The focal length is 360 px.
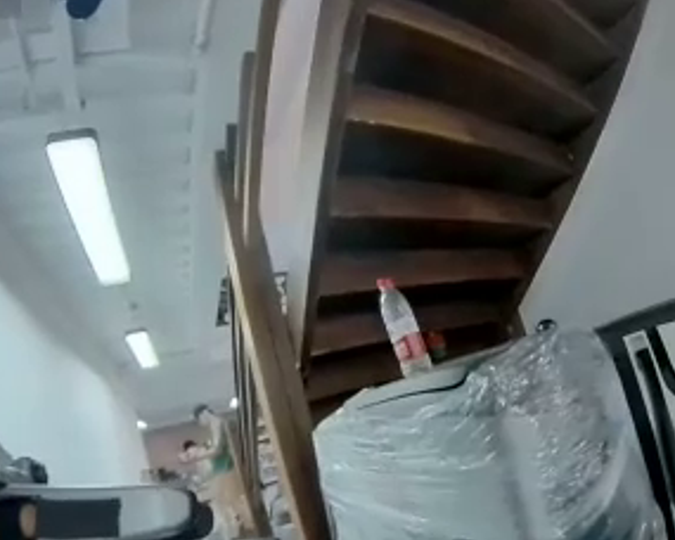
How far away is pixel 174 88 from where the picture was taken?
5.270 feet

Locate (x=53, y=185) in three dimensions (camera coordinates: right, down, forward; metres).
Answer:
(-1.596, -0.565, 1.815)

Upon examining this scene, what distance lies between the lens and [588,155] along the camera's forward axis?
1.439 meters

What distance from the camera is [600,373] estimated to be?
0.574 metres

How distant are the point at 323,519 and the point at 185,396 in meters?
4.262

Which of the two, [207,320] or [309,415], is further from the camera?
[207,320]

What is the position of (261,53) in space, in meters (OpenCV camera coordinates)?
(-0.249, -0.733, 1.176)

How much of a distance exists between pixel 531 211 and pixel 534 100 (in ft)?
1.696

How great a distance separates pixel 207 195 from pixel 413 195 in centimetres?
145.6

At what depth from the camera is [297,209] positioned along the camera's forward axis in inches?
46.77

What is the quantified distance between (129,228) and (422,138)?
2.078m

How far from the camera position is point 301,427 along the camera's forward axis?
123.3 centimetres

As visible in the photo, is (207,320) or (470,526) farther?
(207,320)

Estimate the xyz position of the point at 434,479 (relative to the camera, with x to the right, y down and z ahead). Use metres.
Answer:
(0.160, 0.334, 0.498)

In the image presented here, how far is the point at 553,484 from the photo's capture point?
16.23 inches

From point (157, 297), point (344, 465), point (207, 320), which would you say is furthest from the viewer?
point (207, 320)

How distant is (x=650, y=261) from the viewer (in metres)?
1.229

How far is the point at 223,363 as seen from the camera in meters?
4.855

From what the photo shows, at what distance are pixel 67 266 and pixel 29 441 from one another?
1352 mm

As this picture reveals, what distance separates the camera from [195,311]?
3729 mm

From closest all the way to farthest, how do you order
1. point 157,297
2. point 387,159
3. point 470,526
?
point 470,526 → point 387,159 → point 157,297

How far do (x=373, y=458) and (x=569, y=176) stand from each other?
5.143 feet

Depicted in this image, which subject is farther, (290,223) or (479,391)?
(290,223)
